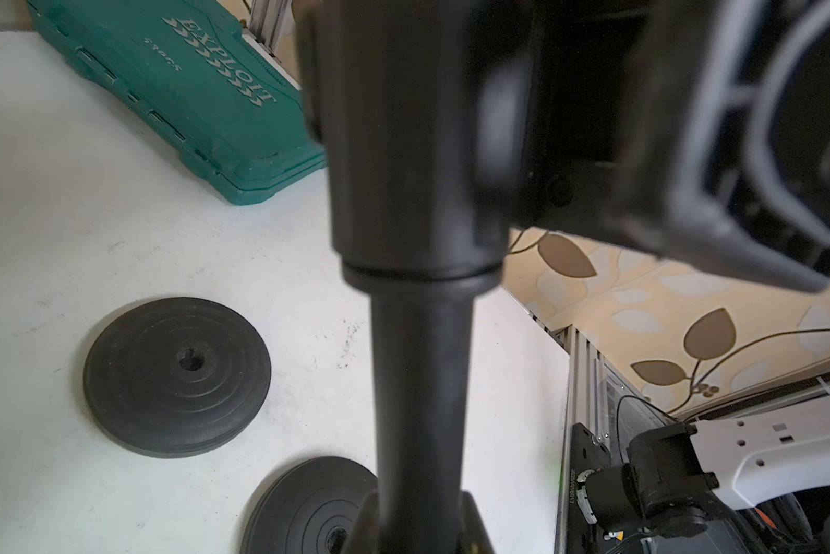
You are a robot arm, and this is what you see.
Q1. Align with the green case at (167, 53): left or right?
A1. It's left for the green case at (167, 53).

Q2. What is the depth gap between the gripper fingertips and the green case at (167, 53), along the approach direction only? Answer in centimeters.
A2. Estimated 33.8 cm.

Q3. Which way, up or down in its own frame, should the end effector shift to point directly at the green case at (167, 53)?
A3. Move up.

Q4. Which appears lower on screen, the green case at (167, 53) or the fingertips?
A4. The fingertips are lower in the picture.

